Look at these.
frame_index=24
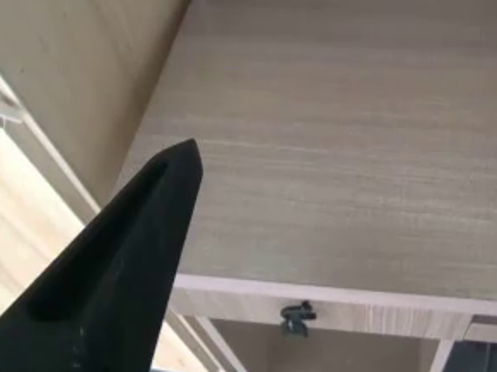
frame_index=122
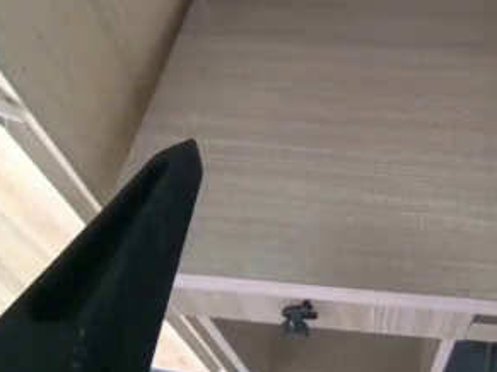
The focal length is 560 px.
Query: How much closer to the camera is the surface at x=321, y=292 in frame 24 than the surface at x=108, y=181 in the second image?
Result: 0.13m.
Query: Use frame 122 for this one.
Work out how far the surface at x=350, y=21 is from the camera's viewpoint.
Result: 0.57m.
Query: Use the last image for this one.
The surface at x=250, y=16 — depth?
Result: 0.59m.
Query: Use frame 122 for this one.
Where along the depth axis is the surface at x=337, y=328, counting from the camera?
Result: 0.52m.
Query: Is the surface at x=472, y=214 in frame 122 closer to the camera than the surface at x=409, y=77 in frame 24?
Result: Yes.
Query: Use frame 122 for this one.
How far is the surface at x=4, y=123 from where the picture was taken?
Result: 0.44m.
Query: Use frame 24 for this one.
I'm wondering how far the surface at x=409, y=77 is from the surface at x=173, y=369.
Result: 0.72m.
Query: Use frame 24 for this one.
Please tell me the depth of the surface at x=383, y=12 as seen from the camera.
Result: 0.57m.
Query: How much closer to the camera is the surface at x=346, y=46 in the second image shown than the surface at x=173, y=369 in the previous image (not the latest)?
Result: 0.48m.
